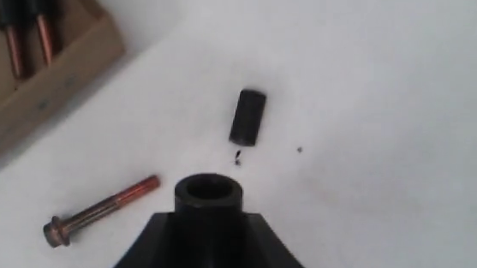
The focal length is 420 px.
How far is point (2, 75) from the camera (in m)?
0.30
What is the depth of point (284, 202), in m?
0.32
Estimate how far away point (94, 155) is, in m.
0.32
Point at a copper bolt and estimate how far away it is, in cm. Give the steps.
Position in the image: (57, 231)
Edge pixels: (45, 237), (142, 197)
Span in the image = sqrt((142 - 45)^2 + (237 - 197)^2) = 105 px
True span: about 6.8 cm
Depth = focal length * true span / span in the image = 420 * 6.8 / 105 = 27.2 cm
